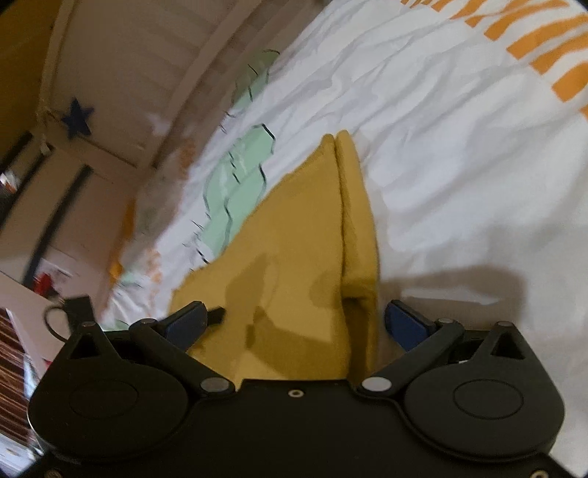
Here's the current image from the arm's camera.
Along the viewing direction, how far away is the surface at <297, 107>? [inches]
I'd say 12.0 in.
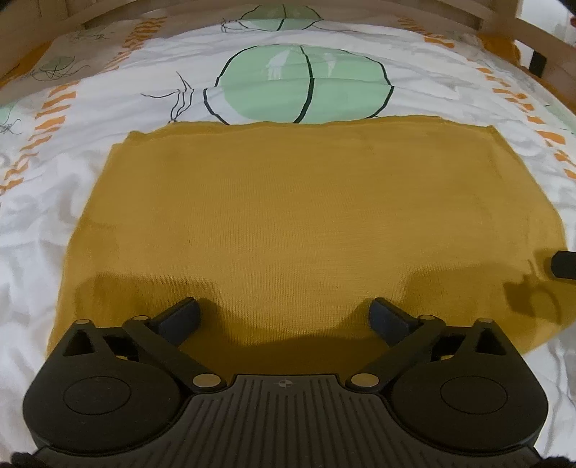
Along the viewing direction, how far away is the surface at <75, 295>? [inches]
I'd say 5.0 in.
